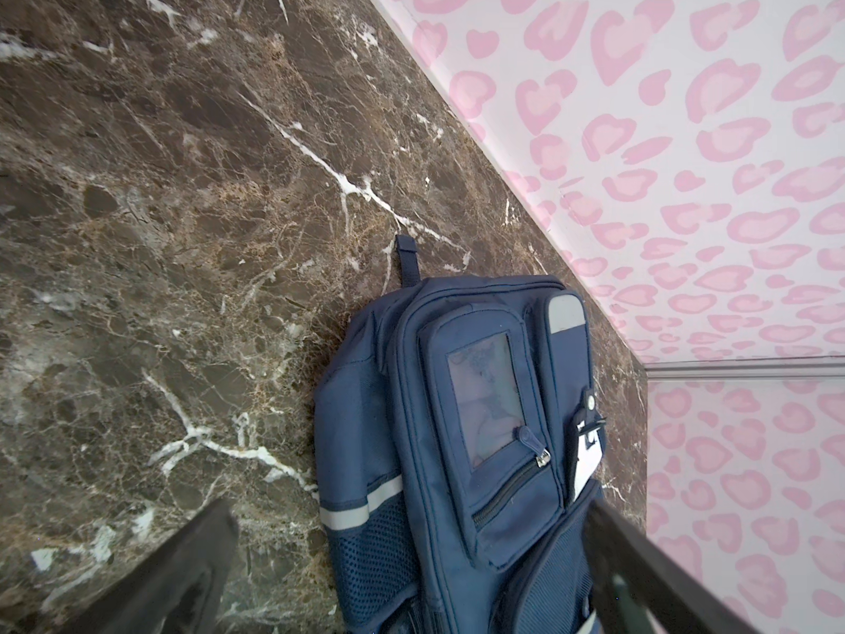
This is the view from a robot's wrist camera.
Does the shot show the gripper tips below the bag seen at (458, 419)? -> yes
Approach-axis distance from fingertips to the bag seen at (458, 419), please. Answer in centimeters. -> 13.3cm
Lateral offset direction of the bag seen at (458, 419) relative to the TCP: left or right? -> right
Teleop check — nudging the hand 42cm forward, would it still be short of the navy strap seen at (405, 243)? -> no
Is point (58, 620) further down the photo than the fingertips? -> yes
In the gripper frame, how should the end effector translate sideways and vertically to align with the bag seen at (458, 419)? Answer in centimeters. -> right by 4.0cm and down by 8.6cm
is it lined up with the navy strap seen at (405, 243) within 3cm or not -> yes
